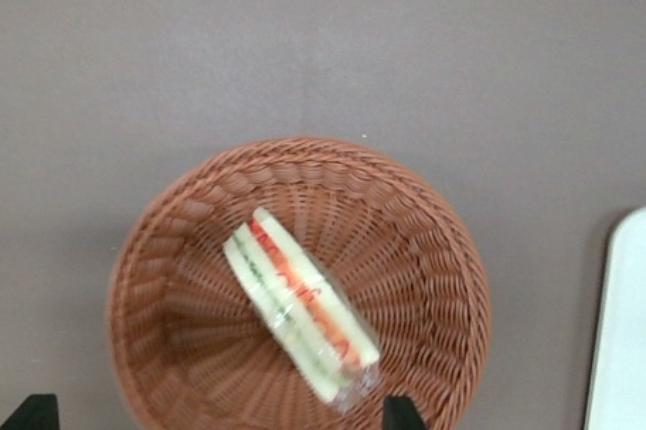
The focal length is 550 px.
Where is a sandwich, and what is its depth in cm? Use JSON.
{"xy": [301, 306], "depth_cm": 37.4}
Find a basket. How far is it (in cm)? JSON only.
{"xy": [177, 292], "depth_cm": 46.0}
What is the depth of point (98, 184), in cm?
45.7
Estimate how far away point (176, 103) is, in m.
0.447
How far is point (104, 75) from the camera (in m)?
0.444
